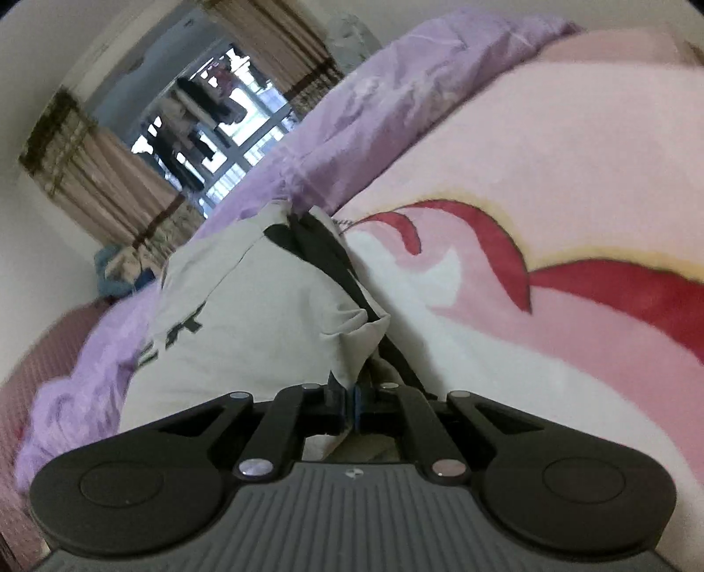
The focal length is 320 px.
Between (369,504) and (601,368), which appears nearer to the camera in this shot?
(369,504)

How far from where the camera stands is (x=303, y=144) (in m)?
0.539

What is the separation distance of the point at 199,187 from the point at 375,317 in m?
3.540

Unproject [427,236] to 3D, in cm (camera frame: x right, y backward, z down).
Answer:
(5.4, -22.9, -4.2)

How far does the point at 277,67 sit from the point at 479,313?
2.479 m

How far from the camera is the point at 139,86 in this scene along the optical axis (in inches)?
81.49

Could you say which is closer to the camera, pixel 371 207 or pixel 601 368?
pixel 601 368

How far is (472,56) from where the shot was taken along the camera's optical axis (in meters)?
0.346

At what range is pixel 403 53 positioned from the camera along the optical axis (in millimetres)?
524

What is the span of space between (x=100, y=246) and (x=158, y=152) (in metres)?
1.062

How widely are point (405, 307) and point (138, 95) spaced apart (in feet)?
11.074

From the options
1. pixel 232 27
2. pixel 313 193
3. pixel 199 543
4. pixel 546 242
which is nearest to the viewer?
pixel 199 543

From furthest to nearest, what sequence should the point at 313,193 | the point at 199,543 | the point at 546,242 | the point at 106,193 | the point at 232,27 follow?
1. the point at 106,193
2. the point at 232,27
3. the point at 313,193
4. the point at 546,242
5. the point at 199,543

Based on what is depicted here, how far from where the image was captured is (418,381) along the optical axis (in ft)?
0.503

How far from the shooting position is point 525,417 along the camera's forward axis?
0.234 ft

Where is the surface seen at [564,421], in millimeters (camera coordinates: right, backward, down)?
(75, -92, 45)

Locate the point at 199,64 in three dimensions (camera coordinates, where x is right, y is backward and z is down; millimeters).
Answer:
(-1421, -2198, -2120)

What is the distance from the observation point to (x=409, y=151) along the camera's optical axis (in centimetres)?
36.7

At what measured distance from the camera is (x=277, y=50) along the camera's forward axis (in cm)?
183.6

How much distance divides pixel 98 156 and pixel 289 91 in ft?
5.262

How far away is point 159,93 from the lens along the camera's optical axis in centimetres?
220.5

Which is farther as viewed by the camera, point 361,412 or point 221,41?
point 221,41

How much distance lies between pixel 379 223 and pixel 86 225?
3.050 m
